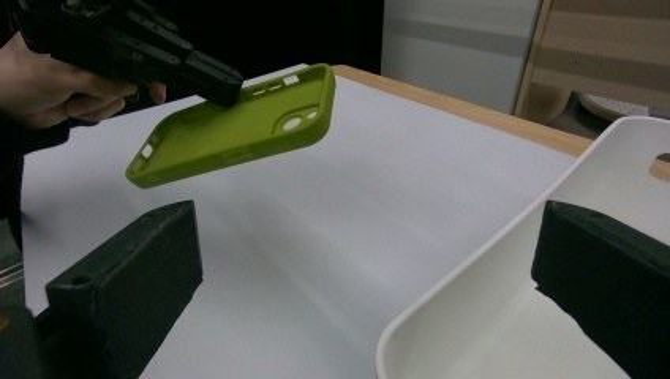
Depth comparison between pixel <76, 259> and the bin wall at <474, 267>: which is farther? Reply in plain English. That's pixel <76, 259>.
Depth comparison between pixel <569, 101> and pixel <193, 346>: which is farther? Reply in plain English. That's pixel <569, 101>.
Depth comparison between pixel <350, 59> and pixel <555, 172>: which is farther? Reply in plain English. That's pixel <350, 59>.
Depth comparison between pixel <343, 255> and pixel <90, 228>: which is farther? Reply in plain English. That's pixel <90, 228>.
